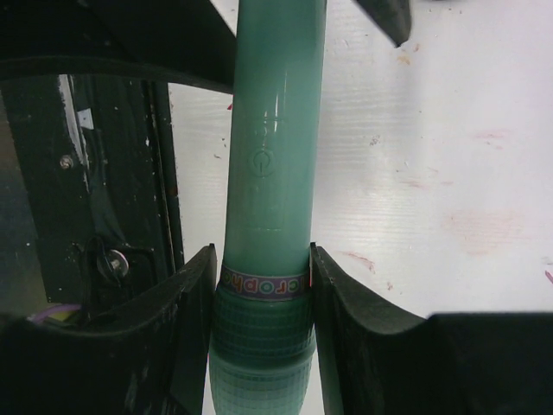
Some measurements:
Query: The spot at (265, 321) is how far from the camera?
Result: 11.7 centimetres
Query: Seen from the camera, which is farther off, the spot at (132, 70) or the spot at (522, 309)?
Result: The spot at (522, 309)
Query: depth from camera for the spot at (3, 294)
Result: 33.2 centimetres
Query: the depth at the spot at (242, 21)?
Result: 12.0 centimetres
Query: what depth is the spot at (3, 181) at
Result: 29.9 centimetres
Query: Estimate the real-world distance between the spot at (265, 321) and the spot at (132, 70).
Result: 9.4 centimetres
